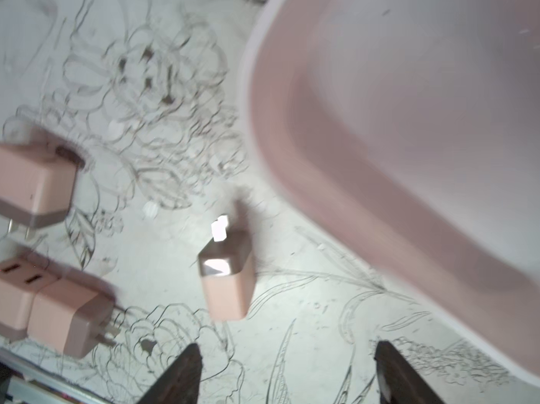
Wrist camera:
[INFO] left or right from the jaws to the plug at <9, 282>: Left.
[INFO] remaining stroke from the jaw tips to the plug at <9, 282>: 8 centimeters.
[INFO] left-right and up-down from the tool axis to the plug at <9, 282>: Left 21 centimeters, then down 4 centimeters.
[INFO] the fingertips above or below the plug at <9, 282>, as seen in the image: Below.
